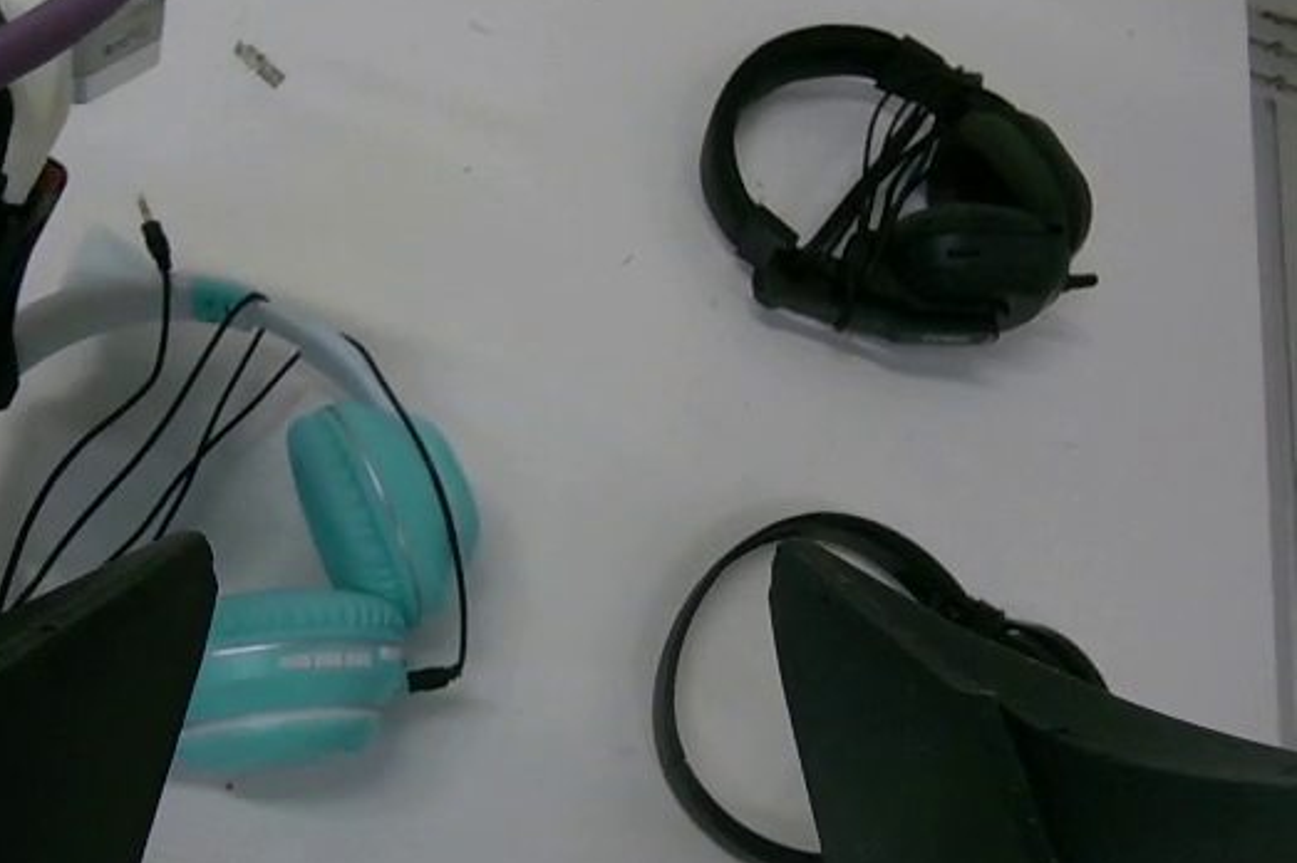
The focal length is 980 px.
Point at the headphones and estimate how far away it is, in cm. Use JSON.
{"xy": [963, 269], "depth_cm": 43.0}
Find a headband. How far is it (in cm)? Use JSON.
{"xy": [75, 316], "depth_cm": 36.0}
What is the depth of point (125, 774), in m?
0.118
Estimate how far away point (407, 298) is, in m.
0.444
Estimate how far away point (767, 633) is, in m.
0.416
